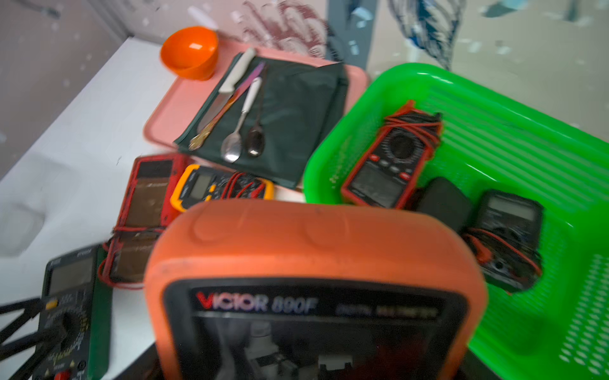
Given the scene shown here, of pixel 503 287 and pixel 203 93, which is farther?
pixel 203 93

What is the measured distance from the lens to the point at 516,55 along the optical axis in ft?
1.073

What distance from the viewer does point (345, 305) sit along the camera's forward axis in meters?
0.049

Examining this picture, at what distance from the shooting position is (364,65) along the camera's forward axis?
1.369ft

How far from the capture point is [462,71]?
1.200ft

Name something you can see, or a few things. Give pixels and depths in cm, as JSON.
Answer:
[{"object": "orange multimeter", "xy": [312, 263], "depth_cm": 4.6}]

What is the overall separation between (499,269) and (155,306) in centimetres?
33.4

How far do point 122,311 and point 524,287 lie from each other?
51.9 centimetres

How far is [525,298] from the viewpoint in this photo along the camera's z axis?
27.5 cm

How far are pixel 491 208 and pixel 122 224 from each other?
1.674ft

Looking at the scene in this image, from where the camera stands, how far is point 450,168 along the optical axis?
0.342 m

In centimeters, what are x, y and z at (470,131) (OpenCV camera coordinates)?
(24.2, -7.7, 31.3)

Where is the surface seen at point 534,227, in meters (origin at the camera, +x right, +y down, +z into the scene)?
(0.280, 0.045, 0.259)

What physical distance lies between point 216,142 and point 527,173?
48.9 cm

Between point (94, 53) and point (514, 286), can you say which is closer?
point (514, 286)

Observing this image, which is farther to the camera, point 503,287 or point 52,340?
point 52,340

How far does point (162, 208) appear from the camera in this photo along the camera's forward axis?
1.046ft

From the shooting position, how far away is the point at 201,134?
40.0 cm
